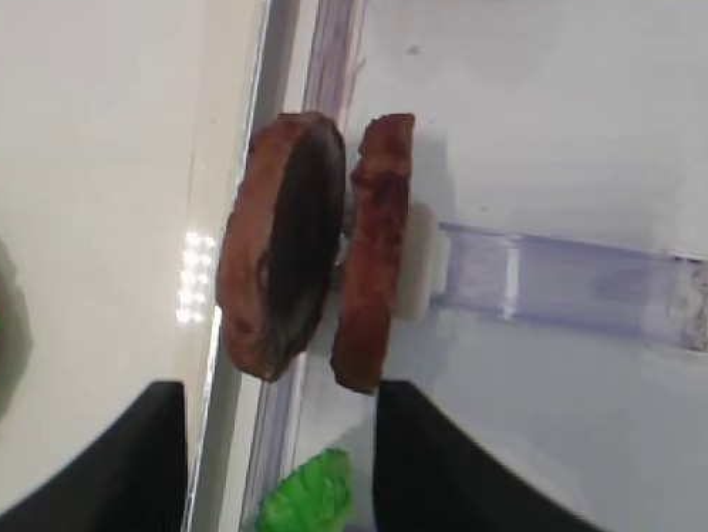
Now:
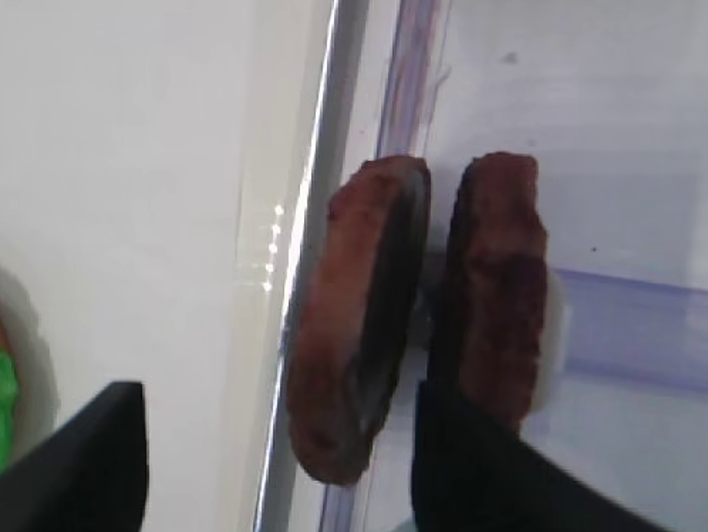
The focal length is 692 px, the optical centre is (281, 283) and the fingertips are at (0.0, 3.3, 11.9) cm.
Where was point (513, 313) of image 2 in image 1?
[382, 213]
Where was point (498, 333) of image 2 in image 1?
[371, 228]
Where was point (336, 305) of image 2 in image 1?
[252, 212]
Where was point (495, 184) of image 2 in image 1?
[377, 129]
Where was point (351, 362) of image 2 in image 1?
[262, 257]
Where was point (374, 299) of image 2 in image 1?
[283, 211]
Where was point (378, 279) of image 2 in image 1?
[287, 196]
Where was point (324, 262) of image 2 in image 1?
[245, 183]
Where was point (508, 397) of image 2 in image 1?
[379, 279]
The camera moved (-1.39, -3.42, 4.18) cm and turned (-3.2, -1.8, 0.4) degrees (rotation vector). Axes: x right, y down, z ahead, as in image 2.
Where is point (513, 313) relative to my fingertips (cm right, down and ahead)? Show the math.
Match in image 1: (382, 213)
Lens distortion: small
Corrected for the turn = (382, 213) rotated by (3.2, 1.8, -0.4) degrees = (405, 172)
Parallax in y = 172 - 313 = -141 px
Pixels from centre = 172 - 283 = -111 px
Depth = (focal length * move down - pixels from centre * move ahead) / parallax = (692 * (-3.42) - (-111) * 4.18) / (-141) = (-2366.64 - (-463.98)) / (-141) = -1902.66 / (-141) = 13.5 cm
Right of the camera = (x - centre x) * depth / focal length = (513 - 281) * 13.5 / 692 = 4.5 cm
Down from the camera = (y - centre y) * depth / focal length = (313 - 283) * 13.5 / 692 = 0.6 cm
Offset = (right, down, depth) - fingertips = (4.5, 0.6, 13.5) - (0.0, 3.3, 11.9) = (4.5, -2.7, 1.6) cm
Between the fingers? no
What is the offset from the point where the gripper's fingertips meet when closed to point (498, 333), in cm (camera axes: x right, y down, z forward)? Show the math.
Match in image 1: (371, 228)
Lens distortion: small
Corrected for the turn = (371, 228) rotated by (3.2, 1.8, -0.4) degrees = (393, 188)
Parallax in y = 188 - 333 = -145 px
Pixels from centre = 188 - 283 = -95 px
Depth = (focal length * move down - pixels from centre * move ahead) / parallax = (692 * (-3.42) - (-95) * 4.18) / (-145) = (-2366.64 - (-397.1)) / (-145) = -1969.54 / (-145) = 13.6 cm
Right of the camera = (x - centre x) * depth / focal length = (498 - 281) * 13.6 / 692 = 4.3 cm
Down from the camera = (y - centre y) * depth / focal length = (333 - 283) * 13.6 / 692 = 1.0 cm
Offset = (right, down, depth) - fingertips = (4.3, 1.0, 13.6) - (0.0, 3.3, 11.9) = (4.3, -2.3, 1.7) cm
Between the fingers? no
